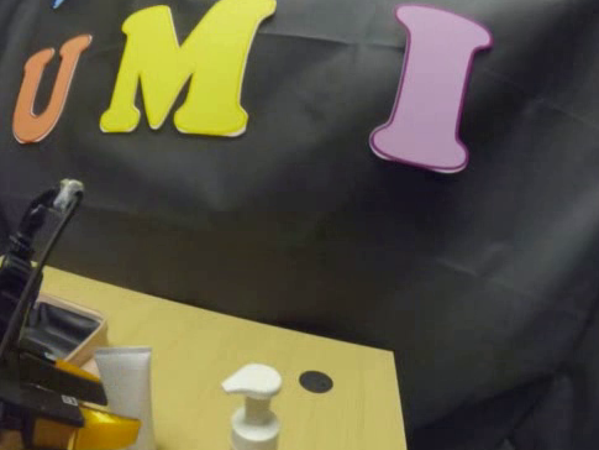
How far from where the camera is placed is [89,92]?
2.354ft

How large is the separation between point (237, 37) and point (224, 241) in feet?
1.40

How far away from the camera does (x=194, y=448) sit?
15.30 inches

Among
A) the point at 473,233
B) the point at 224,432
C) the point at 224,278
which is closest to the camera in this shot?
the point at 224,432

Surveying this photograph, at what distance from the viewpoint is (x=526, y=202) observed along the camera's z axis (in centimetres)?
60.0

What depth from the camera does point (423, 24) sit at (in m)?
0.55

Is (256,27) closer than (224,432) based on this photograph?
No

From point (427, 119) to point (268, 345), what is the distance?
508mm

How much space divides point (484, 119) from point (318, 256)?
1.288 ft

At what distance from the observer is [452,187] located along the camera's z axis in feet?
2.00

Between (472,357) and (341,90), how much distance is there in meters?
0.61

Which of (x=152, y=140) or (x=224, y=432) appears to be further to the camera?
(x=152, y=140)

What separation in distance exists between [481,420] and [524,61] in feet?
2.79

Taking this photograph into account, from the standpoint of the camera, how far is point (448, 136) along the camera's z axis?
0.57m

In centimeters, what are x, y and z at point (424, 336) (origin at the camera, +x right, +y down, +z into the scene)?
(23.6, 23.4, 67.6)

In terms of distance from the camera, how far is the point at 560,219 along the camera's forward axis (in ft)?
1.95

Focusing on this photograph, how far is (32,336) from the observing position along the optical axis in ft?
1.82

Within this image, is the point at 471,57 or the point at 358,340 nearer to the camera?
the point at 471,57

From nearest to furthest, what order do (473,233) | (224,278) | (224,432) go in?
(224,432) < (473,233) < (224,278)

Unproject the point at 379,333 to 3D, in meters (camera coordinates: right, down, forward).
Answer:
(0.151, 0.228, 0.691)

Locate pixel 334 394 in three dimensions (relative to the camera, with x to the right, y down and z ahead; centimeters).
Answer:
(5.0, 28.9, 53.3)

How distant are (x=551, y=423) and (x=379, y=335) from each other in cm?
45.8

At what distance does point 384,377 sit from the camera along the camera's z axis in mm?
594
